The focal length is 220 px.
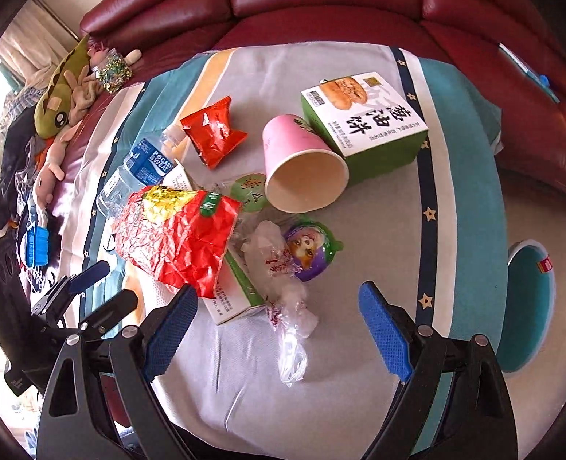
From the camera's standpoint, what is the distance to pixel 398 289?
0.621ft

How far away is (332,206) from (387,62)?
0.278 m

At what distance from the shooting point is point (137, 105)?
407mm

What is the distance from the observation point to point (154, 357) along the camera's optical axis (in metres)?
0.062

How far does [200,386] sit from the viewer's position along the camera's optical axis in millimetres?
200

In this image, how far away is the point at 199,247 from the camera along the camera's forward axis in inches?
5.66

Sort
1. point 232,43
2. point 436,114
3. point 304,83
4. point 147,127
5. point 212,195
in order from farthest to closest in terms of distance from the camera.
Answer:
point 232,43, point 147,127, point 304,83, point 436,114, point 212,195

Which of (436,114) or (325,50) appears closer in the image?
(436,114)

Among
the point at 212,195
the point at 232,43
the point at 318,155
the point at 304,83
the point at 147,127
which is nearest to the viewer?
the point at 212,195

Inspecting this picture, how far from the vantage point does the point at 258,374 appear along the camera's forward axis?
0.641 ft

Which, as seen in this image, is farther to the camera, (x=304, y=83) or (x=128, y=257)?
(x=304, y=83)

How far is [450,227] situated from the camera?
0.621 feet

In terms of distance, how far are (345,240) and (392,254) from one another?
4.9 cm

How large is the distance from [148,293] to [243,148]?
0.207 metres

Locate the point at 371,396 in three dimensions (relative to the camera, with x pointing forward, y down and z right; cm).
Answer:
(16.6, 16.7, 9.0)

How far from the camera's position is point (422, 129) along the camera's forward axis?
0.160 m

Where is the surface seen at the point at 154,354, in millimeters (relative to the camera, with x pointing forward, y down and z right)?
(63, 46, -47)

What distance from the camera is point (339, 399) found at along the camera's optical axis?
172 mm

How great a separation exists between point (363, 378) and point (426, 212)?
17.9 cm

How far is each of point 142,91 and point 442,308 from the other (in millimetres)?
745

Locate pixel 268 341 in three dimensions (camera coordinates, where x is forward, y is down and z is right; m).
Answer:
(0.203, 0.111, -0.014)

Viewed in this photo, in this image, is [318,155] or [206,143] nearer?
[318,155]

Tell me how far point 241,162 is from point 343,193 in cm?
12.6
